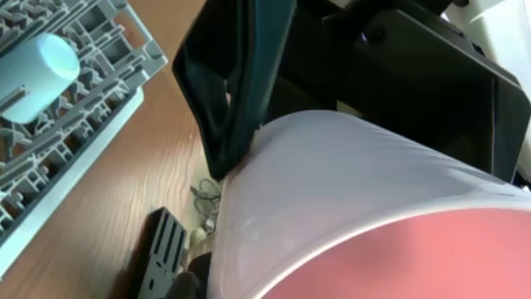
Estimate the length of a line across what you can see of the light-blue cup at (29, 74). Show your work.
Actual size ≈ 6.6 cm
Endpoints: (12, 50), (51, 104)
Size in pixels = √((51 − 12)² + (104 − 50)²) = 67 px
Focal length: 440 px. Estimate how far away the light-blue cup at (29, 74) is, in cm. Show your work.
Distance = focal length × actual size / size in pixels = 440 × 6.6 / 67 = 43.3 cm
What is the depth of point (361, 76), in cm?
17.7
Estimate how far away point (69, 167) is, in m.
0.516
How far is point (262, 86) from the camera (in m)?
0.123
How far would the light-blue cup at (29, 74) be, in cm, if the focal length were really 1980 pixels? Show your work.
Distance = focal length × actual size / size in pixels = 1980 × 6.6 / 67 = 195.0 cm
